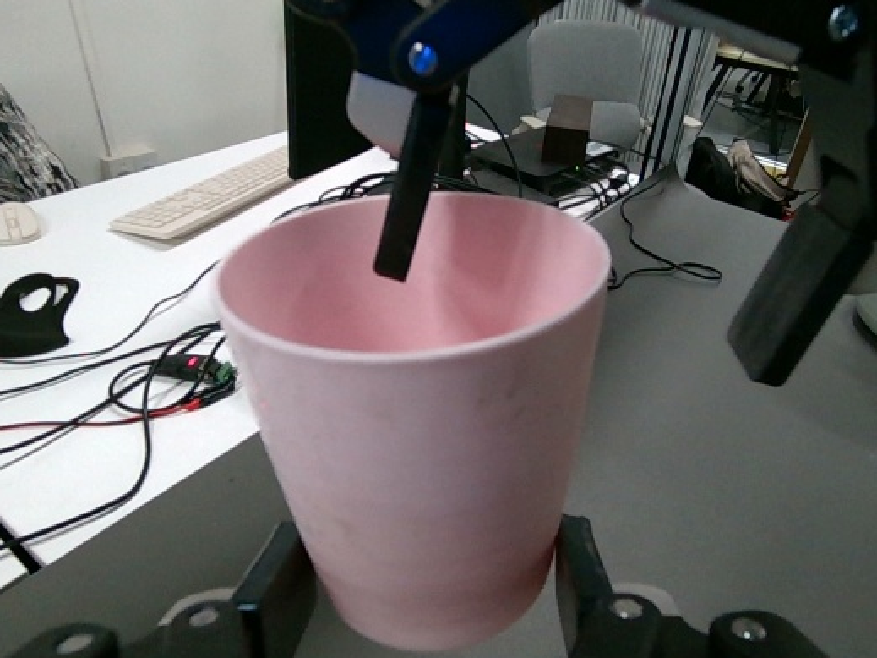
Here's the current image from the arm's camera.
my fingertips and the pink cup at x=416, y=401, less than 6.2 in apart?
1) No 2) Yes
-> 2)
